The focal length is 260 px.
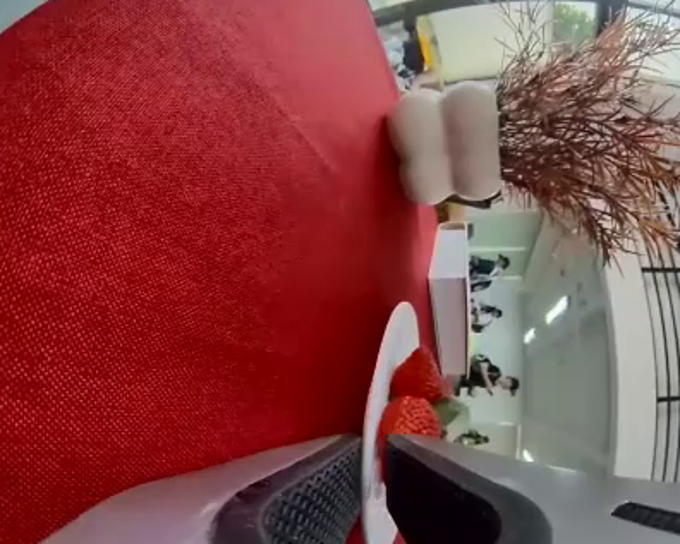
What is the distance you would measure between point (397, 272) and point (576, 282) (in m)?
4.72

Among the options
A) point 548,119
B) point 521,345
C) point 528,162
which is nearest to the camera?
point 548,119

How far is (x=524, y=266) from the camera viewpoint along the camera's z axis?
4.89 meters

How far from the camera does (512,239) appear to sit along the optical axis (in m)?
4.62

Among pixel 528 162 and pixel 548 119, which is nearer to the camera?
pixel 548 119

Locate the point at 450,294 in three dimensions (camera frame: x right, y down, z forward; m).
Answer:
(0.138, 0.026, 0.305)

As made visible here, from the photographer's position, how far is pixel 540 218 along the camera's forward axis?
397.9 cm

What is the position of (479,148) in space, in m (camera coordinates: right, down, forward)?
(0.097, -0.091, 0.164)

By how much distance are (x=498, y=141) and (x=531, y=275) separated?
6146 mm

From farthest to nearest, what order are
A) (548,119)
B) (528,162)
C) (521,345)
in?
(521,345) > (528,162) > (548,119)

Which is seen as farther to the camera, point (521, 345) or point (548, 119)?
point (521, 345)

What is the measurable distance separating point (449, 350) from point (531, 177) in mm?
282

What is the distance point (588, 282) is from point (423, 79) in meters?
3.45

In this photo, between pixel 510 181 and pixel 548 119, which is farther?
pixel 510 181

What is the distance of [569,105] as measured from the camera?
0.12 metres

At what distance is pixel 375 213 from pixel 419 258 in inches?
4.88

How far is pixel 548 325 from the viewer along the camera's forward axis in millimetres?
4102

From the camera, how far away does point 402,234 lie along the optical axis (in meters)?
0.21

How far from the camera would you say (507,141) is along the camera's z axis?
0.16 metres

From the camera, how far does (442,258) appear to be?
32.9cm

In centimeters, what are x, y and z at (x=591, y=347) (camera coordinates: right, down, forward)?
(341.1, 92.9, 249.4)

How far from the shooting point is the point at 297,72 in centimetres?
9.5

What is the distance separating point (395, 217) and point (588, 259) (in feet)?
14.43
